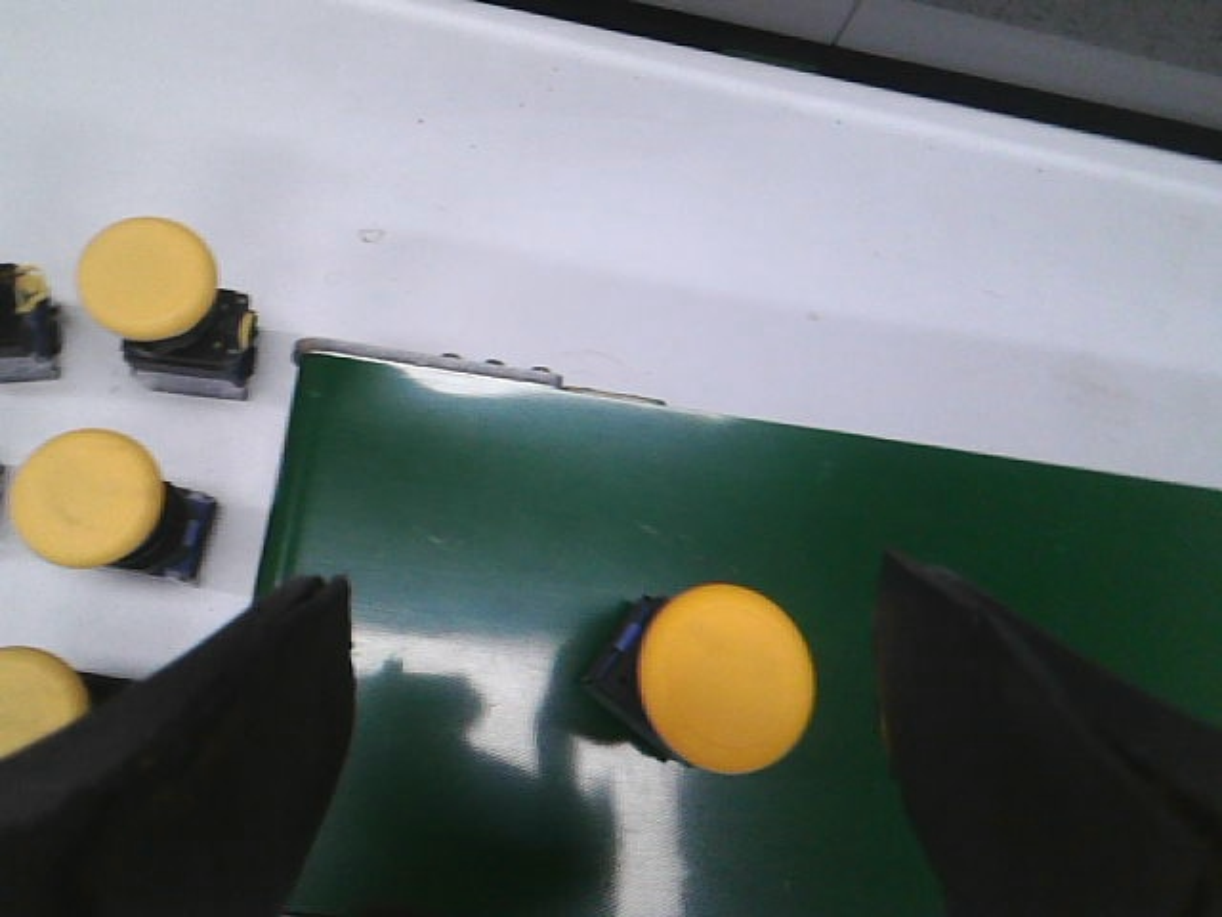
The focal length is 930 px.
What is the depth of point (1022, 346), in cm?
40.0
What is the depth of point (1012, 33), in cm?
39.5
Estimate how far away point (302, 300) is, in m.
0.352
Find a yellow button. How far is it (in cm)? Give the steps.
Pixel: (728, 667)
Opposite edges: (726, 585), (726, 772)
Apparent span = 772 - 585 = 187 px
Real span ~ 3.5 cm
Distance = focal length * real span / apparent span = 930 * 3.5 / 187 = 17.4 cm
